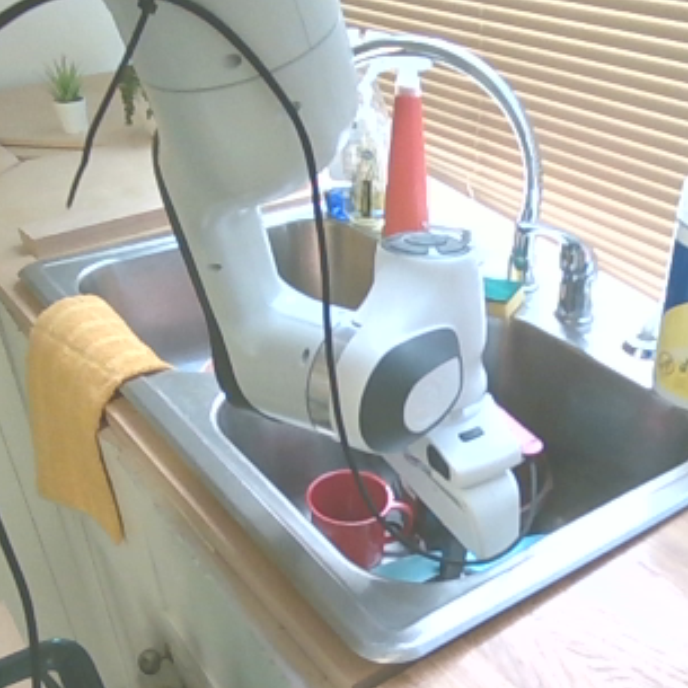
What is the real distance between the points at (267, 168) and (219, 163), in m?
0.025
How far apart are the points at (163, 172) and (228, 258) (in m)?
0.079
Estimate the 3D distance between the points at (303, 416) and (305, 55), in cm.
26.7
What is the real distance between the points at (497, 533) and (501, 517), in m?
0.015
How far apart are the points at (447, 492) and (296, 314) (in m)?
0.206
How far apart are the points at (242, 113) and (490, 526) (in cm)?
38.8
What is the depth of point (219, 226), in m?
0.551
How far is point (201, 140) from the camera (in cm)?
44.4
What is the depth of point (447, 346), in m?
0.629
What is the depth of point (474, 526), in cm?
71.3
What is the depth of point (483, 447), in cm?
70.1
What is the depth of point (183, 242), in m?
0.572
